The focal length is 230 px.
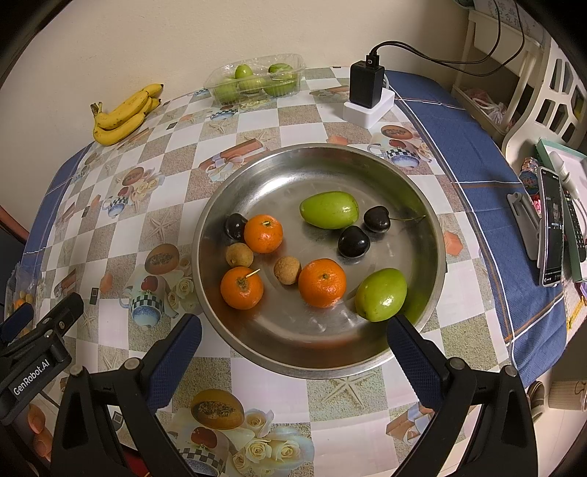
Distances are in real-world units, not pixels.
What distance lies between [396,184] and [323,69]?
39.4cm

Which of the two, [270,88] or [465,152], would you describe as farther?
[270,88]

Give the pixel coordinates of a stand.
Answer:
(524, 227)

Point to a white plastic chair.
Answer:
[543,84]

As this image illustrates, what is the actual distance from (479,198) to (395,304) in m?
0.222

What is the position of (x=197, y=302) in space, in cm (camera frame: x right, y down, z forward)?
(-9.5, 5.1, 20.8)

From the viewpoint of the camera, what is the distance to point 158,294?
0.702ft

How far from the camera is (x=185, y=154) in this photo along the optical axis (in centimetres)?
30.3

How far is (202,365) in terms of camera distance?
0.181 m

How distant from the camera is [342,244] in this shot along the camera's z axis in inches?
7.94

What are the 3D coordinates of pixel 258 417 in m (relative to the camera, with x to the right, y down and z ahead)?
(-0.029, 0.141, 0.153)

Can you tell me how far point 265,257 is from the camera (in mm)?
220

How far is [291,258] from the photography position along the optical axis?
0.197 metres

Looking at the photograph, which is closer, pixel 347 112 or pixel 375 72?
pixel 375 72

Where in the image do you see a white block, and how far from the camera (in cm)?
[365,115], 27.1 cm

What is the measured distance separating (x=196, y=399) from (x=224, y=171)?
0.269 metres

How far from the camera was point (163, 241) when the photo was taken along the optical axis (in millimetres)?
243

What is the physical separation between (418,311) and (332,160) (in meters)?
0.182

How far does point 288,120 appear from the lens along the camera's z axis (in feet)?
1.016

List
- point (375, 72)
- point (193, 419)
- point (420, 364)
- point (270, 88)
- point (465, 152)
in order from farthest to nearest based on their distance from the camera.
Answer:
point (270, 88) → point (465, 152) → point (375, 72) → point (193, 419) → point (420, 364)

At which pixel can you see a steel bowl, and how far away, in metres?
(293, 176), 0.251 metres
